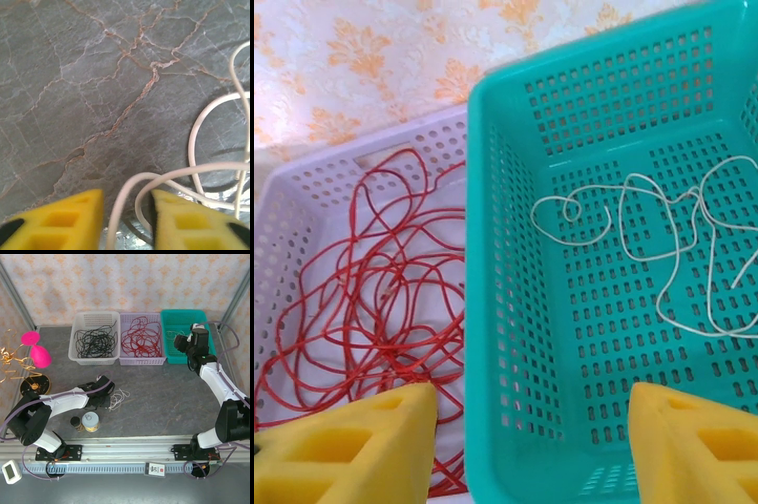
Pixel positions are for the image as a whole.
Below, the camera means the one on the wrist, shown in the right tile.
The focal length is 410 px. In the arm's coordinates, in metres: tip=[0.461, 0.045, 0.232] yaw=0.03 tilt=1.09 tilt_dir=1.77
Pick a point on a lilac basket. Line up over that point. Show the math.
Lilac basket: at (329, 177)
Spot straight below the gripper: (621, 475)
Error right in the image ~ -0.279 m
Error up in the image ~ 0.295 m
Image right, in the arm's axes = (cos(yaw), sin(yaw)) = (cos(0.03), sin(0.03)) = (1.000, 0.030)
Image up, in the arm's axes = (-sin(yaw), cos(yaw)) = (-0.030, 1.000)
Move = error right * image right + error up * image up = -0.279 * (1.000, 0.030) + 0.295 * (-0.030, 1.000) = (-0.288, 0.287) m
Target = tip + move = (0.461, 0.045) + (-0.288, 0.287) = (0.173, 0.332) m
Distance to move = sqrt((-0.288)**2 + 0.287**2) = 0.407 m
Lined up to begin with (within 0.02 m)? 0.407 >= 0.02, so no
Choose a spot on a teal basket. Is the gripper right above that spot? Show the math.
Teal basket: at (508, 264)
Spot straight below the gripper: (621, 475)
Error right in the image ~ -0.061 m
Error up in the image ~ 0.132 m
Image right, in the arm's axes = (cos(yaw), sin(yaw)) = (cos(0.03), sin(0.03)) = (1.000, 0.030)
Image up, in the arm's axes = (-sin(yaw), cos(yaw)) = (-0.030, 1.000)
Move = error right * image right + error up * image up = -0.061 * (1.000, 0.030) + 0.132 * (-0.030, 1.000) = (-0.065, 0.130) m
Target = tip + move = (0.461, 0.045) + (-0.065, 0.130) = (0.396, 0.175) m
Distance to move = sqrt((-0.065)**2 + 0.130**2) = 0.145 m
Lined up (within 0.02 m)? 0.145 >= 0.02, so no
